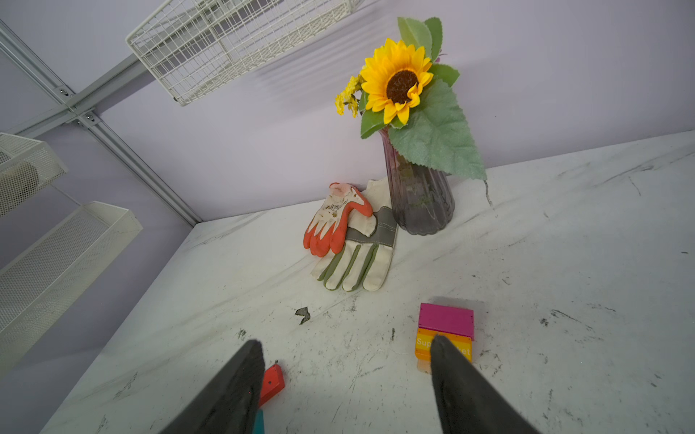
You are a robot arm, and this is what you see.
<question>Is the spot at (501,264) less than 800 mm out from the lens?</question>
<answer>Yes.</answer>
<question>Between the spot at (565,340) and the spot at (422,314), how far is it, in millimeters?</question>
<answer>145 mm.</answer>
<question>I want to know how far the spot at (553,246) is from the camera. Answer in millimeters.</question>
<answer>324 mm.</answer>
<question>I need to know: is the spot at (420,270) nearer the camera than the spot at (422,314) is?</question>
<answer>No.</answer>
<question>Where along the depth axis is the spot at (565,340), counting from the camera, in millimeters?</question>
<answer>258 mm.</answer>
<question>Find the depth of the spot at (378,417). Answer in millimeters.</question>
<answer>276 mm.</answer>
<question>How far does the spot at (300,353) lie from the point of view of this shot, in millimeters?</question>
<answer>363 mm.</answer>
